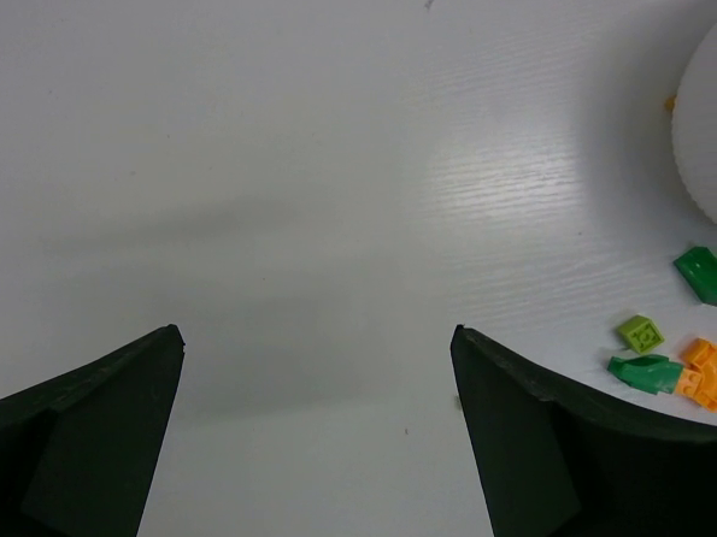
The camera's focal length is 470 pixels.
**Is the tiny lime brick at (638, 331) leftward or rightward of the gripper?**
right

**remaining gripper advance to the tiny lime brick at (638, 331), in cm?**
6.9 cm

